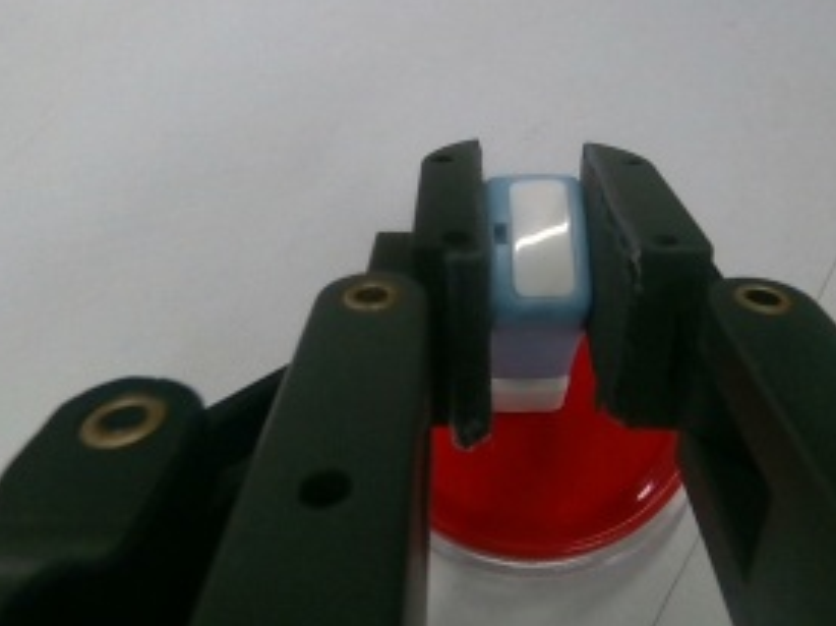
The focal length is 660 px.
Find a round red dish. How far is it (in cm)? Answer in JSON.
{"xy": [569, 480], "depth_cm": 12.9}
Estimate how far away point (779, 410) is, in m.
0.062
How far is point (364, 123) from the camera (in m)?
0.185
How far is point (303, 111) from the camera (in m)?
0.186
